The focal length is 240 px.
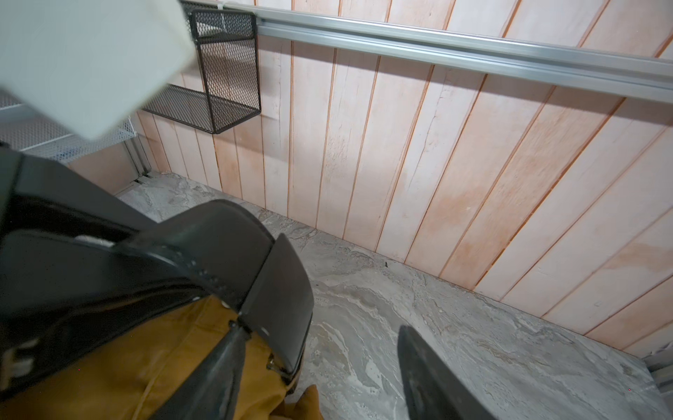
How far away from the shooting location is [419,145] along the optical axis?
37.9 cm

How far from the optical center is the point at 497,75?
0.977 feet

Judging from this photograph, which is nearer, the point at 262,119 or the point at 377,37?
the point at 377,37

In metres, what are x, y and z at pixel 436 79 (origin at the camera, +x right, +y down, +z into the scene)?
(0.158, -0.166, 0.328)

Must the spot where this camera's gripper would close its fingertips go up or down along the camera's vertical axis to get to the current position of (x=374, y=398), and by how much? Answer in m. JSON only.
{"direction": "down", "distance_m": 0.200}

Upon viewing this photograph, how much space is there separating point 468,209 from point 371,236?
0.19m

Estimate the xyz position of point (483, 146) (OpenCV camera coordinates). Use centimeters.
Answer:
(23.4, -8.2, 34.1)

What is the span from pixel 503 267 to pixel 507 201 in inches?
4.94

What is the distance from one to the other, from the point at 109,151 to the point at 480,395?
0.92 m

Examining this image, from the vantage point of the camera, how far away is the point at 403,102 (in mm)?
359

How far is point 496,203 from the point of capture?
0.37 meters

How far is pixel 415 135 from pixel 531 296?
34.6cm

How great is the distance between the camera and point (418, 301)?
0.44 metres

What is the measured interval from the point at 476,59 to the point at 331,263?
385mm

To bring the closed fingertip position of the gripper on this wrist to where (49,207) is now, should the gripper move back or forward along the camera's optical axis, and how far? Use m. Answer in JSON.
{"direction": "back", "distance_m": 0.033}

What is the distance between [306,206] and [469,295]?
37.5cm

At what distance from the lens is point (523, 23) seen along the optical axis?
0.27 meters

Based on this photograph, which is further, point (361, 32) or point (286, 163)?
point (286, 163)

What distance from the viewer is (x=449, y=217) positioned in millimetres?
416

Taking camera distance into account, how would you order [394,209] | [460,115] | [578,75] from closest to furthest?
[578,75] → [460,115] → [394,209]

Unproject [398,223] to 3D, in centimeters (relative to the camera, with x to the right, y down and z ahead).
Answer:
(15.1, 3.0, 46.8)

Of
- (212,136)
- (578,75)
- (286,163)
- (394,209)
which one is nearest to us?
(578,75)

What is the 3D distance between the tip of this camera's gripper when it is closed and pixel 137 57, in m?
0.10

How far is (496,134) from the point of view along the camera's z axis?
32.7cm

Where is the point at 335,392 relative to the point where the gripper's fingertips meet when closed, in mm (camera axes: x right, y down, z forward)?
(18, 193, 236)

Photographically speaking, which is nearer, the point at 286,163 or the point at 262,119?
the point at 262,119

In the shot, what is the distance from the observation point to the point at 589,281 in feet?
1.19
